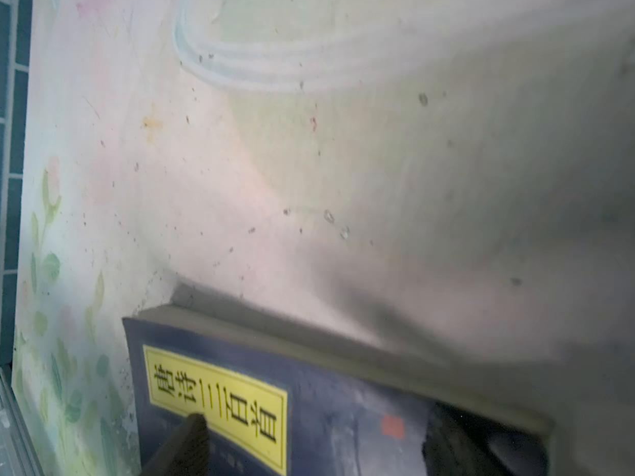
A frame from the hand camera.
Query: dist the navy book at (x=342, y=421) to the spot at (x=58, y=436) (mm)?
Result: Around 361 mm.
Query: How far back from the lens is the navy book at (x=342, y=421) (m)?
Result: Roughly 0.111 m from the viewpoint.
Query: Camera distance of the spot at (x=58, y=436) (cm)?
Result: Depth: 33.1 cm.
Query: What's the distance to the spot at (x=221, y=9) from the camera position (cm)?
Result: The camera is 16.2 cm from the spot at (x=221, y=9).
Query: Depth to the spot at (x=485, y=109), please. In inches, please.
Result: Somewhere near 3.8 in.
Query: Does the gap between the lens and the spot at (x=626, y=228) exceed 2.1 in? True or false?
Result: True
